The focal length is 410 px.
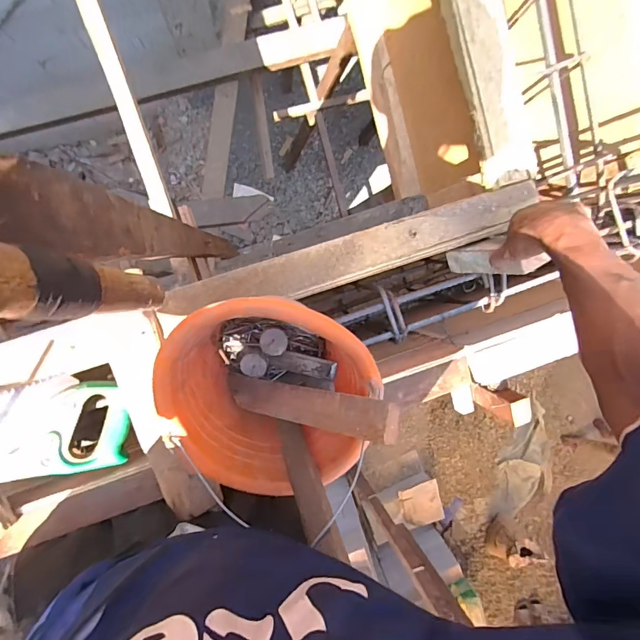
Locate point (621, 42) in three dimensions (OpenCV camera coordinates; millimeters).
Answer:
(468, -431, 640)

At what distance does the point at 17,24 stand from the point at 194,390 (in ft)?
8.000

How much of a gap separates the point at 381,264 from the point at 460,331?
22.4cm

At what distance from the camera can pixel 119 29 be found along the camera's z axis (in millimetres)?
2115

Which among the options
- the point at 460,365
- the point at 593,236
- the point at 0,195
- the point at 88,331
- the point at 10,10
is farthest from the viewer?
the point at 10,10

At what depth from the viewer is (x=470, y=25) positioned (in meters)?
0.596

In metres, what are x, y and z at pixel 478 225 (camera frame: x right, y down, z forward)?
(0.238, -0.143, 0.621)

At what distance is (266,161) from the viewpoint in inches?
83.63

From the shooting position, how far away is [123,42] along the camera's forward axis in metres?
2.176

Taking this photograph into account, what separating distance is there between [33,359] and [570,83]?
3.198ft

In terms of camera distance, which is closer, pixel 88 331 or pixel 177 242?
pixel 88 331

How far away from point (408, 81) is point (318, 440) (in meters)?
0.775

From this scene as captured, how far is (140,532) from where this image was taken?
20.13 inches

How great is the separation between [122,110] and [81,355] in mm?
580

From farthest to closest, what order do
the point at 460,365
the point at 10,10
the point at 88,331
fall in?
the point at 10,10 → the point at 460,365 → the point at 88,331

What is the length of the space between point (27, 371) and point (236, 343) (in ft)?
0.931

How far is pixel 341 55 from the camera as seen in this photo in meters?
1.584

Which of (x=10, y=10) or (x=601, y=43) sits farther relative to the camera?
(x=10, y=10)

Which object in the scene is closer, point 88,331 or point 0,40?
point 88,331

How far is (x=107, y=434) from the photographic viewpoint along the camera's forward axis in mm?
578

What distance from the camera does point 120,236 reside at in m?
0.367

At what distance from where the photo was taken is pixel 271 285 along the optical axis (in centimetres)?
59.1

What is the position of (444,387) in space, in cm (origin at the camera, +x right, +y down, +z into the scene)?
(19.0, 10.4, 63.1)
